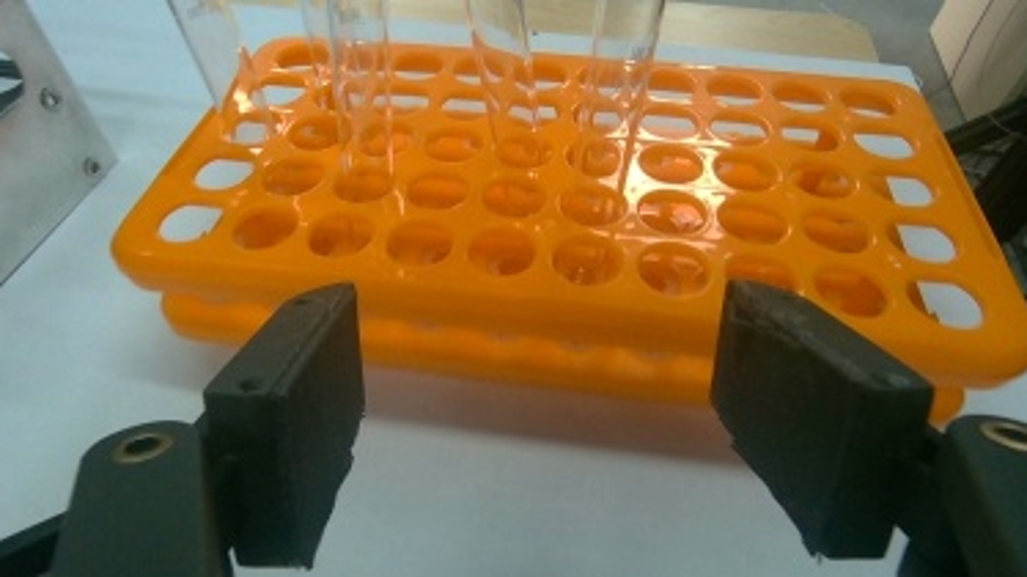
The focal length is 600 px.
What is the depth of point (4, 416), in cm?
18.5
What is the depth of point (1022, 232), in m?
1.21
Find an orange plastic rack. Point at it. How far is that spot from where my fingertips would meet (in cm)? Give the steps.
Where the fingertips would meet: pixel (543, 364), depth ~ 11.2 cm
Orange plastic rack: pixel (797, 190), depth ~ 17.3 cm
Ahead = object depth - fingertip depth = 17.3 - 11.2 = 6.1 cm
Right of the fingertips ~ 7.9 cm
Down from the fingertips ~ -4.7 cm
Straight-line distance = sqrt(ahead**2 + right**2 + down**2) = sqrt(6.1**2 + 7.9**2 + (-4.7)**2) = 11.0 cm
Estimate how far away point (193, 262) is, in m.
0.16
